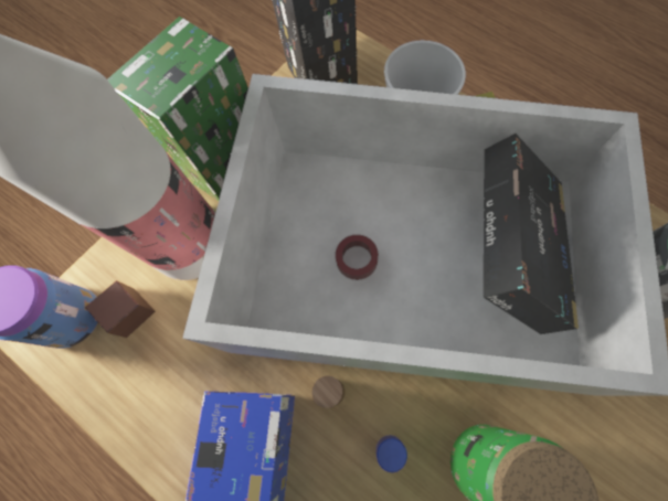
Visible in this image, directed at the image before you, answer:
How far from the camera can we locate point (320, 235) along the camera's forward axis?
1.602ft

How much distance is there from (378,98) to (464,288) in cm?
22.2

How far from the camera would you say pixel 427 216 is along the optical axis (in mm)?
486

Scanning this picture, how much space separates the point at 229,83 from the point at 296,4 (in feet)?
0.336

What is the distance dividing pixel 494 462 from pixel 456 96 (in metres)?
0.320

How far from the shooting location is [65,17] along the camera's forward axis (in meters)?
1.518

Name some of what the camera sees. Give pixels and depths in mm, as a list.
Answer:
- cylinder [391,454]: 379 mm
- box [188,99]: 371 mm
- bottle [69,141]: 260 mm
- cube [119,309]: 441 mm

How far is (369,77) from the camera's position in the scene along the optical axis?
0.560m

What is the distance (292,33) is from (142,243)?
0.898 feet

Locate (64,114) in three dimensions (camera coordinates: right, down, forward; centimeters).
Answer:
(-15.2, -7.8, 25.4)

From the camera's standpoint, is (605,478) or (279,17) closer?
(605,478)

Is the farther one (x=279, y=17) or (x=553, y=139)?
(x=279, y=17)

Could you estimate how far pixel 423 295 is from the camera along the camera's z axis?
45.6 centimetres

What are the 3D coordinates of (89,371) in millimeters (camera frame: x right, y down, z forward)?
(-248, 124, 462)

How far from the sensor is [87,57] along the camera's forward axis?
4.765ft

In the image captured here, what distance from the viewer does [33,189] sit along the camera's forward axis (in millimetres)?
280

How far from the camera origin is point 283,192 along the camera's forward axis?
20.07 inches
